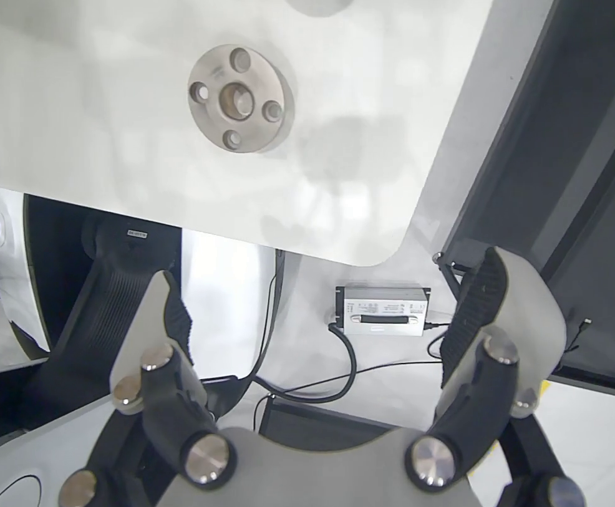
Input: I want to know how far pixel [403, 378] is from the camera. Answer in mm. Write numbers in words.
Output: One thousand sixty-three millimetres
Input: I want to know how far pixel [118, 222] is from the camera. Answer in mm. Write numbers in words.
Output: Six hundred fifty-three millimetres
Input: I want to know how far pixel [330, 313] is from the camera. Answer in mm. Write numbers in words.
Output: Nine hundred ninety millimetres
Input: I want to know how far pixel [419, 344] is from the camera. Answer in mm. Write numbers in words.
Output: One thousand two millimetres
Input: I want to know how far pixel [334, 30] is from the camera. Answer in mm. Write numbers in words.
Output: One hundred sixty-four millimetres
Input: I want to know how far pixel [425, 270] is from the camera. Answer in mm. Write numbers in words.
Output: Eight hundred ninety-three millimetres
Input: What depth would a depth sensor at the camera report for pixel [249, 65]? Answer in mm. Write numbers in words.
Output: One hundred sixty-five millimetres
